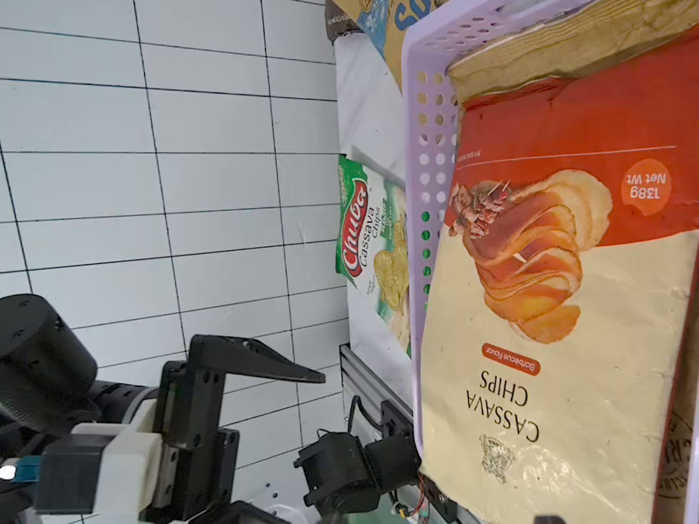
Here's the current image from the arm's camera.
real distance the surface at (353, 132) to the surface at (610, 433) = 58 centimetres
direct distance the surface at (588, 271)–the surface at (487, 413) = 12 centimetres
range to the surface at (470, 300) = 31 centimetres
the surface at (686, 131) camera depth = 19 centimetres
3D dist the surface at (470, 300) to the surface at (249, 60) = 60 centimetres
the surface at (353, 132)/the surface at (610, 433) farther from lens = the surface at (353, 132)
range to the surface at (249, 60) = 76 centimetres
